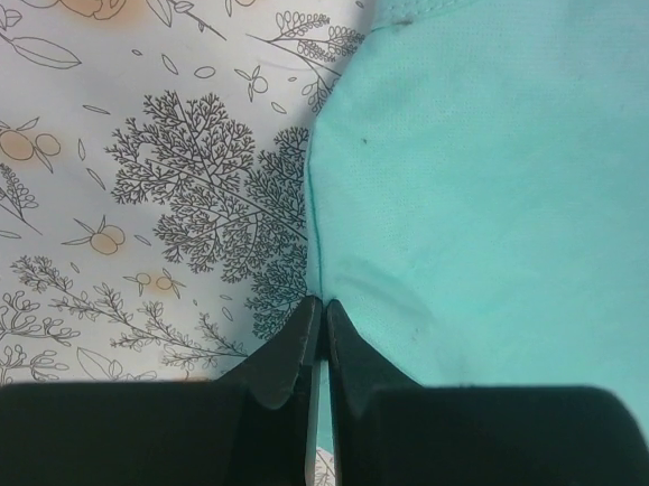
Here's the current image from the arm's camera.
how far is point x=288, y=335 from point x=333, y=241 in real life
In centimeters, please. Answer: 9 cm
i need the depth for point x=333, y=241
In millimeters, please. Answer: 185 mm
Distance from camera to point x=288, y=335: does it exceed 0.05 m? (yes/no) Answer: yes
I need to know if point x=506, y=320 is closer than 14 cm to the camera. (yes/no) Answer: no
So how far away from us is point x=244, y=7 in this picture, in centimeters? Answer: 15 cm
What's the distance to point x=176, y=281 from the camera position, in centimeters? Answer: 20 cm
